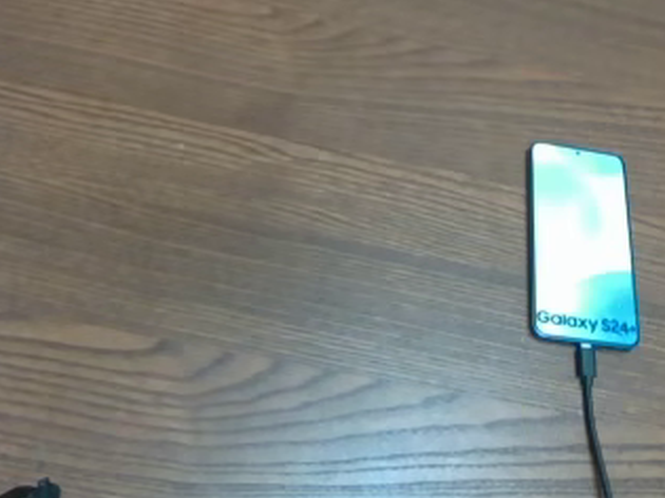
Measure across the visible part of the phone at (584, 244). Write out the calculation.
True size ≈ 7.5 cm
Opposite edges: (531, 246), (631, 244)
Size in the image = sqrt((631 - 531)^2 + (246 - 244)^2) = 100 px
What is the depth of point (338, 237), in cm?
46.2
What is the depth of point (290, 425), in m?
0.405
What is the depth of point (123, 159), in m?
0.458
